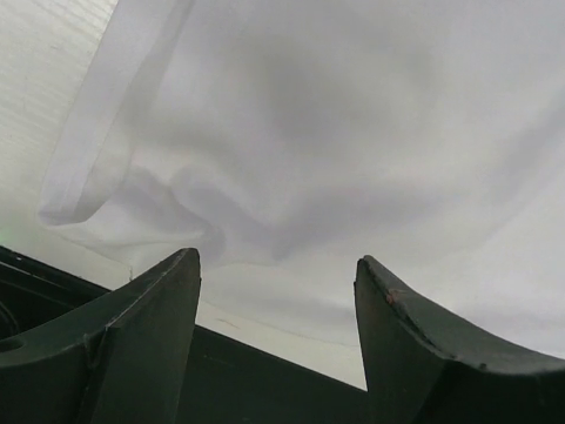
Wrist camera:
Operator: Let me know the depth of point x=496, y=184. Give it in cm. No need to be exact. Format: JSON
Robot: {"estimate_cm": 23}
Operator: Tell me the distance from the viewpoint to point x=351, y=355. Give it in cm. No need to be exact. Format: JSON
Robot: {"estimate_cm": 29}
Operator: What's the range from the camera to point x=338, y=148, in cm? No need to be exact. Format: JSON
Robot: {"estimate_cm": 21}
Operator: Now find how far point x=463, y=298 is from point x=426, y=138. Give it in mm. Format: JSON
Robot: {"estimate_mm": 111}
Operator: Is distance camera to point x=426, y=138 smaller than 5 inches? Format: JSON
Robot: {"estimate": false}
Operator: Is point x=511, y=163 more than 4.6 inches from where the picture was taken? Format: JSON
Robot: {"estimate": true}
